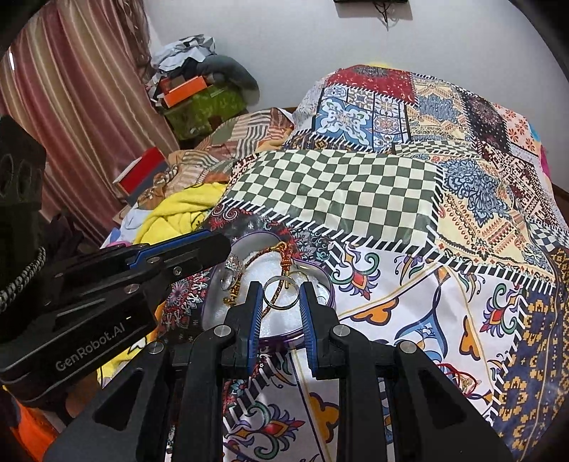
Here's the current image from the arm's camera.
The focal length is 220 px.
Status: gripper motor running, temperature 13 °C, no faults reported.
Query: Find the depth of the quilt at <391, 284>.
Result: 16.0cm
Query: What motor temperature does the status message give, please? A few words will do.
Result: 13 °C
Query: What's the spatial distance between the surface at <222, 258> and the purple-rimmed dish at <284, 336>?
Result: 7.1cm
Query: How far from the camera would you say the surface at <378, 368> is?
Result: 6.1cm
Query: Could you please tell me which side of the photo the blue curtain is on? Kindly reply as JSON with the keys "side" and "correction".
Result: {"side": "left", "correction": "The curtain is reddish-brown, not blue."}
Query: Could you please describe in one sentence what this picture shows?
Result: A black gripper reaches over a bed with a colourful patchwork-patterned cover, where a dish holds some beaded jewellery, with a pile of clothes and a reddish curtain behind.
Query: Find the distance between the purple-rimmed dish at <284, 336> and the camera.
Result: 14.3cm
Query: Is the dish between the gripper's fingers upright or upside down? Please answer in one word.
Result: Upright
